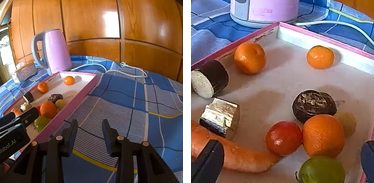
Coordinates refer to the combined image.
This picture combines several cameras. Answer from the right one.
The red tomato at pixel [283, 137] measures 3 cm across.
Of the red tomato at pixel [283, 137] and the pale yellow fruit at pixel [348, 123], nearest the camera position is the red tomato.
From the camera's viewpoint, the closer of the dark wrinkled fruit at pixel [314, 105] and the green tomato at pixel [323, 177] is the green tomato.
